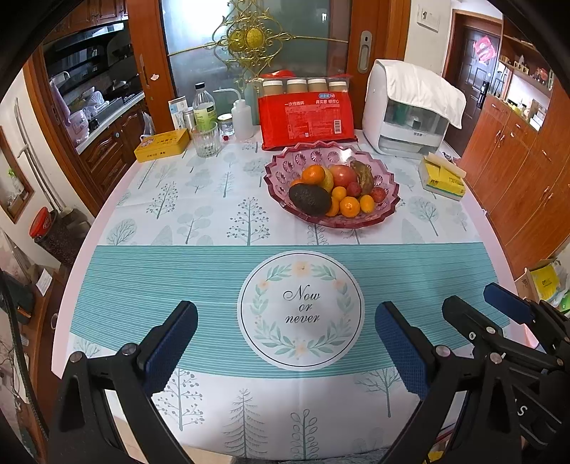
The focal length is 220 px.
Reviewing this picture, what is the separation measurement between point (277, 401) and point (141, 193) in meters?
0.579

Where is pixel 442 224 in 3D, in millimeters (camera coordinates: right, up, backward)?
(386, 42, -430)

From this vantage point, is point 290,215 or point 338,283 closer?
point 338,283

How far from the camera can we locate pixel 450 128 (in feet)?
6.872

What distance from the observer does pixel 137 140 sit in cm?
139.8

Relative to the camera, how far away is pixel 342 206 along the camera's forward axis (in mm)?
403

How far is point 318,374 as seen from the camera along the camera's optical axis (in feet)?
0.886

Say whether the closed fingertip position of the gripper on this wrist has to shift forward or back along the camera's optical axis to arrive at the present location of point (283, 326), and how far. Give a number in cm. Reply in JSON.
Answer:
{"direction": "forward", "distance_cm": 18.5}

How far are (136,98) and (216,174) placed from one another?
166.3 cm

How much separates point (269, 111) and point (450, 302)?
564mm

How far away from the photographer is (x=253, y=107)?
0.666 meters

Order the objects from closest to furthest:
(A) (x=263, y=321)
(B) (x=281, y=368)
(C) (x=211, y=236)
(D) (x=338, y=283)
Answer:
(B) (x=281, y=368), (A) (x=263, y=321), (D) (x=338, y=283), (C) (x=211, y=236)

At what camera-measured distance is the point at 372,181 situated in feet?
1.404

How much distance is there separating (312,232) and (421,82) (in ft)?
1.670

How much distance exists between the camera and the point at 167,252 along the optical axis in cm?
39.1

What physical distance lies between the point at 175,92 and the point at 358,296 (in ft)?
2.751

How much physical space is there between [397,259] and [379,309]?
32.1cm

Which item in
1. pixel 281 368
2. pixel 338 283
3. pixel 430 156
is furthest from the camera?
pixel 430 156

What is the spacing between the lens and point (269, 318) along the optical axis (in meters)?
0.322

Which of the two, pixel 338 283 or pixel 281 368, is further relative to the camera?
pixel 338 283

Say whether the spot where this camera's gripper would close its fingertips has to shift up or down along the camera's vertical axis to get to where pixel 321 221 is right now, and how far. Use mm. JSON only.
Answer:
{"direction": "up", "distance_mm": 67}

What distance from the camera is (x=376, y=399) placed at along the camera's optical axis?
0.787ft

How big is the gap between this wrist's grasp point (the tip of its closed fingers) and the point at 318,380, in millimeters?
217

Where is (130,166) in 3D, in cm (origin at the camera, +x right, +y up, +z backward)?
(-123.2, 60.9, -136.8)

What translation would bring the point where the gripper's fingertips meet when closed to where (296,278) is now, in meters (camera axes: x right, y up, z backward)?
(0.021, -0.026, -0.231)

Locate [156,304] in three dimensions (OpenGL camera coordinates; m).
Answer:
(-0.223, -0.110, -0.328)
